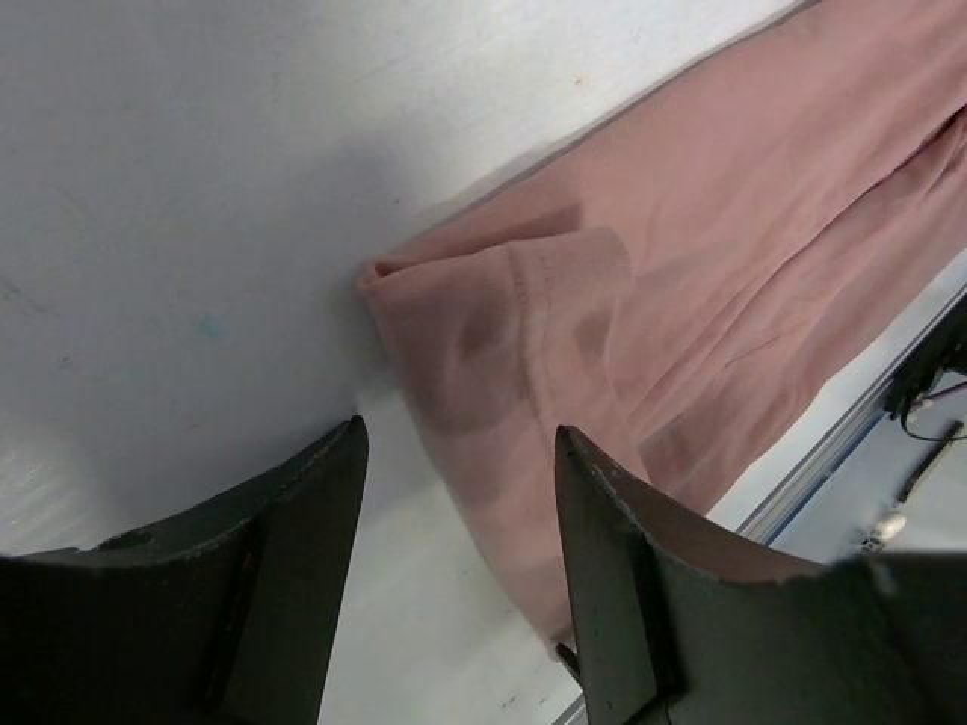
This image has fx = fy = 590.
Report the depth value at the pink cloth at (659, 295).
=> I'd say 0.200 m.
how far sideways is the pink cloth at (659, 295) from the tool tip
=> For the pink cloth at (659, 295): 0.065 m to the right.
